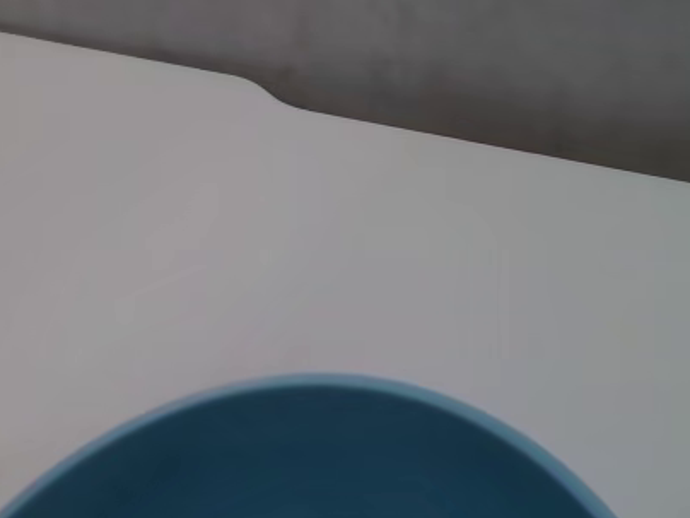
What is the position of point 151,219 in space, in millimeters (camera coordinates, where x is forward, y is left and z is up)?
(518, 95, 19)

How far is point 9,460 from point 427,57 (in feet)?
1.067

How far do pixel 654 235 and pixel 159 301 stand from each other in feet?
0.761

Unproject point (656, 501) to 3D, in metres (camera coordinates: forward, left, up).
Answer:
(0.359, -0.109, -0.085)

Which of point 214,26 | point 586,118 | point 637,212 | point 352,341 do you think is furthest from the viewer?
point 214,26

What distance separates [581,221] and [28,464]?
269 mm

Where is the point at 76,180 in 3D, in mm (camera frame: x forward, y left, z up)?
(552, 139, 41)

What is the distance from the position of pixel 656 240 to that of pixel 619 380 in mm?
102

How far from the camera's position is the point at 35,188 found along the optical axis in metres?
0.547

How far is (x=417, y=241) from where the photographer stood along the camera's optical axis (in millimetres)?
492

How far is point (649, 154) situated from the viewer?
566 millimetres

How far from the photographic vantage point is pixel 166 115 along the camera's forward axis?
606mm

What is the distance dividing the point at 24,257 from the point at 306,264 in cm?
13.1

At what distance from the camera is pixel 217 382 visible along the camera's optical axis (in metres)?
0.421

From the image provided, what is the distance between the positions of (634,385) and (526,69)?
22.8cm

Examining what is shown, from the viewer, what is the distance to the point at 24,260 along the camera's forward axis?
0.495 m

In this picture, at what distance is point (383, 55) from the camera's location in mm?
610

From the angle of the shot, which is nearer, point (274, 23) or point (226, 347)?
point (226, 347)

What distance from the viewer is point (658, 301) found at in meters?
0.445

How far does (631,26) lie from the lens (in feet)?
1.728

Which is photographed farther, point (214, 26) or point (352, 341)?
point (214, 26)

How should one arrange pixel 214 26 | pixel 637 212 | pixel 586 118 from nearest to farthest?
pixel 637 212, pixel 586 118, pixel 214 26
